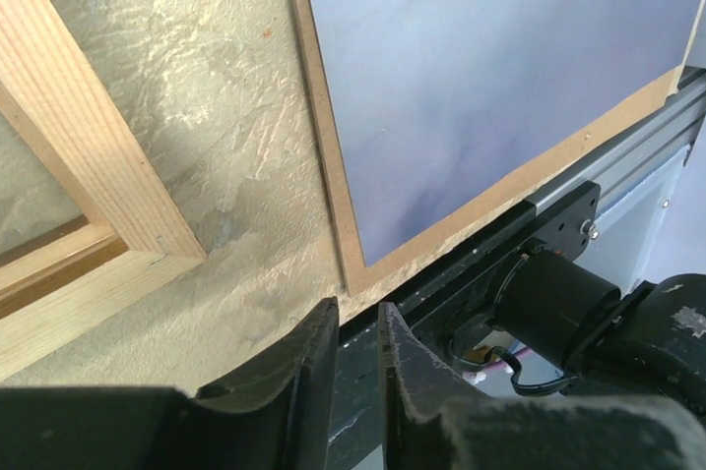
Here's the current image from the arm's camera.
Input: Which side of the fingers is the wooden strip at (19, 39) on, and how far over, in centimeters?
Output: Roughly 5.8 cm to the left.
